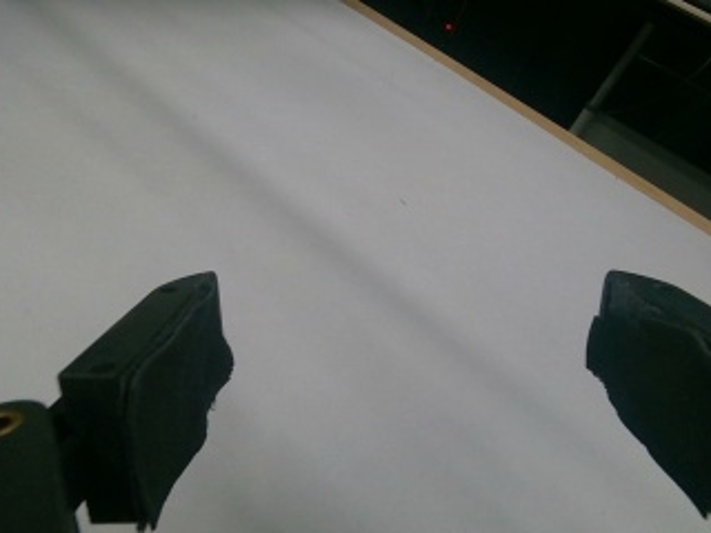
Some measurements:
the spot at pixel (572, 136) range from camera	50.7 centimetres
real distance the spot at pixel (385, 287) to the spot at pixel (572, 136)	39.0 centimetres
the spot at pixel (98, 294) depth	16.8 centimetres
estimated 3D distance, the spot at pixel (532, 507) to the spot at pixel (592, 245)	19.7 centimetres
